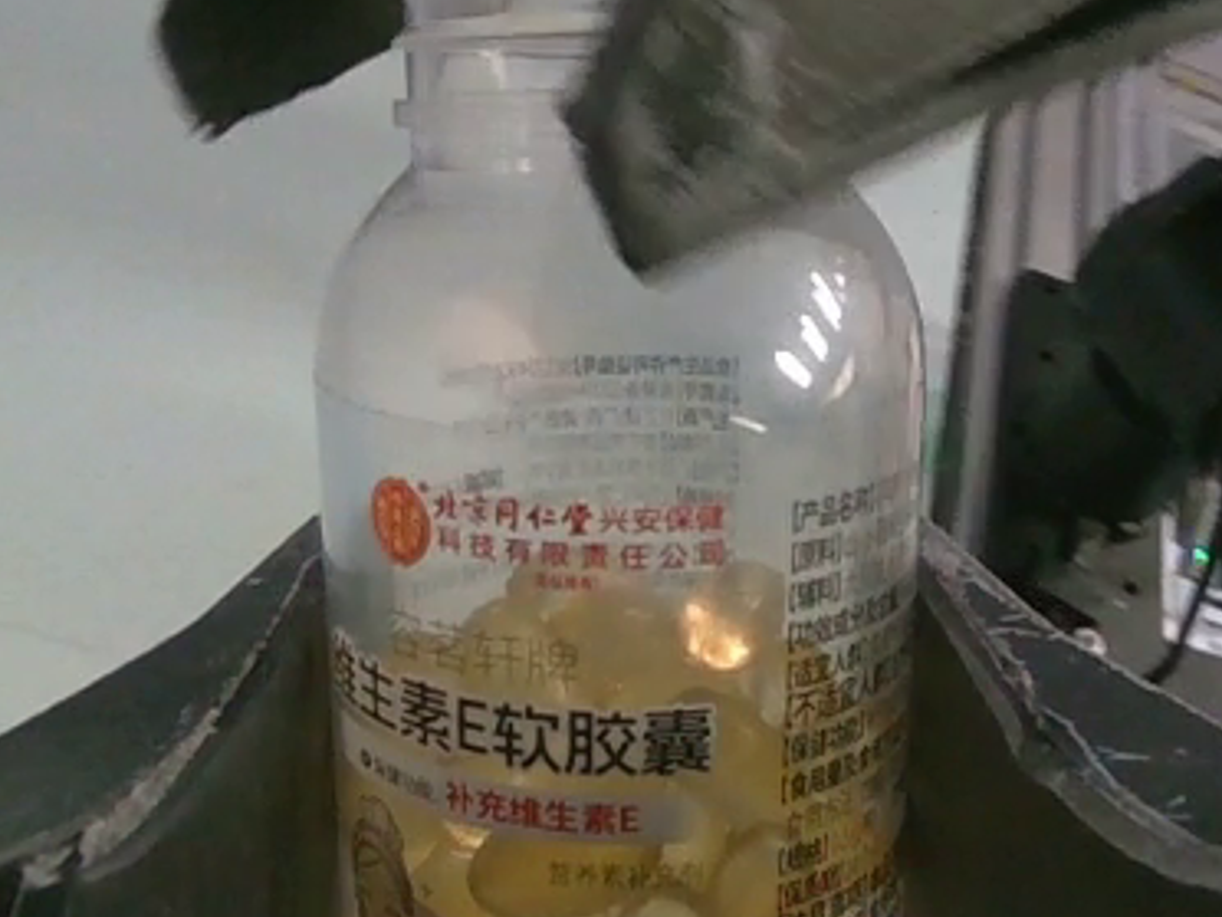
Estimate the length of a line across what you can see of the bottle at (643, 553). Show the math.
Actual size ≈ 4.6 cm
Opposite edges: (326, 553), (914, 553)
Size in pixels = 914 - 326 = 588 px
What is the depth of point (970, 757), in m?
0.10
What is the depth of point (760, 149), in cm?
9.0
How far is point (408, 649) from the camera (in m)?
0.10
